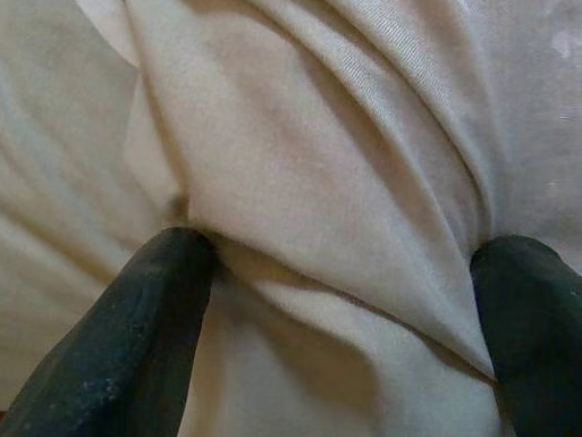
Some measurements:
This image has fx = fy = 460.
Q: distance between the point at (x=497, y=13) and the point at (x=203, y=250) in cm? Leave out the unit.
6.9

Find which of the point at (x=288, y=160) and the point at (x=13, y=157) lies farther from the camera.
point at (x=13, y=157)

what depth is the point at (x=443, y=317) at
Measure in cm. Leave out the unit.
8.0

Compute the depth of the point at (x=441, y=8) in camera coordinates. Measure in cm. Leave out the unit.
7.7

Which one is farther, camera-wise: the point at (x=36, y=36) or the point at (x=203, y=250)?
point at (x=36, y=36)

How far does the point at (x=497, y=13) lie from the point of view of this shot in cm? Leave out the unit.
8.0

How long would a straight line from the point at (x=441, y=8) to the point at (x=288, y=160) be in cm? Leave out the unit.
3.6

